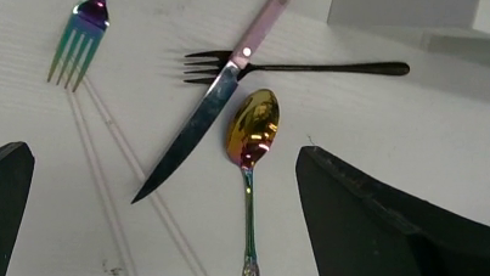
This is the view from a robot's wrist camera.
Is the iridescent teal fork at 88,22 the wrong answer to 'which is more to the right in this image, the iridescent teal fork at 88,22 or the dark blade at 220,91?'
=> yes
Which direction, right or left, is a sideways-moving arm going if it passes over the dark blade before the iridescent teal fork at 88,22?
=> left
